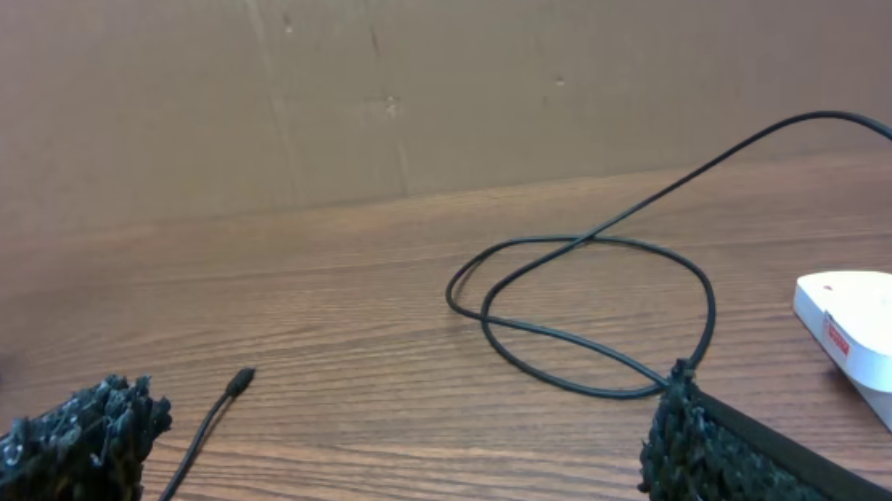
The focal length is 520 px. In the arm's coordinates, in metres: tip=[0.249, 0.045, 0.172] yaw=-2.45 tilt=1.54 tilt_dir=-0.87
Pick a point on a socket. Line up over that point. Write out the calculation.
Socket: at (860, 323)
Spot straight below the gripper: below the picture
Gap right in the picture ≈ 0.210 m
Gap up in the picture ≈ 0.145 m
Picture right, in the arm's axes = (cos(yaw), sin(yaw)) = (cos(-2.45), sin(-2.45)) = (-0.770, -0.638)
Picture up, in the arm's axes = (-sin(yaw), cos(yaw)) = (0.638, -0.770)
Move = gap right × picture right + gap up × picture up = 0.210 × (-0.770, -0.638) + 0.145 × (0.638, -0.770) = (-0.069, -0.246) m
Target = tip + move = (0.249, 0.045) + (-0.069, -0.246) = (0.180, -0.201) m
Length of the move = √((-0.069)² + (-0.246)²) = 0.255 m
Lined up already (within 0.02 m)? 0.255 ≥ 0.02, so no
